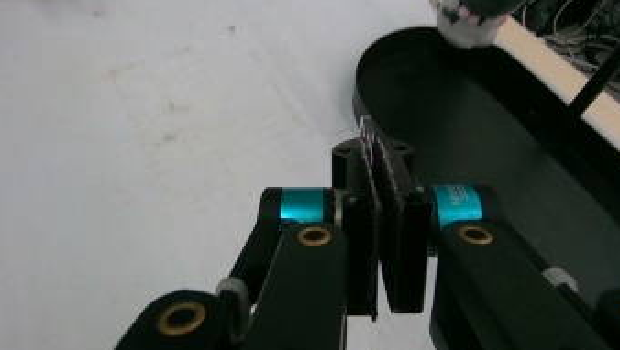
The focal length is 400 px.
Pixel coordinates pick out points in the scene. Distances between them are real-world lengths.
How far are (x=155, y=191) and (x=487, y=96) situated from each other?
0.29m

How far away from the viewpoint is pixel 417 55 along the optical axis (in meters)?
0.38

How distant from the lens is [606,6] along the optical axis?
1.37 meters

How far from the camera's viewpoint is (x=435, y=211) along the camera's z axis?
8.1cm

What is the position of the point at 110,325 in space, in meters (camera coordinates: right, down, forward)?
(-0.117, 0.088, 0.244)

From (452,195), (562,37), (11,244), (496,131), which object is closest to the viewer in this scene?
(452,195)

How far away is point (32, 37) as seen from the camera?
1.243 ft

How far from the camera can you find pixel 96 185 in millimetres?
294

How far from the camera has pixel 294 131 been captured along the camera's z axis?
0.33m

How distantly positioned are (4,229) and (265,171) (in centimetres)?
17.6

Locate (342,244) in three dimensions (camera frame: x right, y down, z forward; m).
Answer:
(0.006, 0.012, 0.069)

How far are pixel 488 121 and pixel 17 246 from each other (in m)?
0.37

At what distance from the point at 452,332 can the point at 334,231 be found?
1.06 inches

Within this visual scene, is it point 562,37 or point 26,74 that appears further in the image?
point 562,37

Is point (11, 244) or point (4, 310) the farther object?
point (11, 244)

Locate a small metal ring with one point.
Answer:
(365, 132)

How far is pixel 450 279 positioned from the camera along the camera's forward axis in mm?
67

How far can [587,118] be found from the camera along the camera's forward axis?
365 millimetres
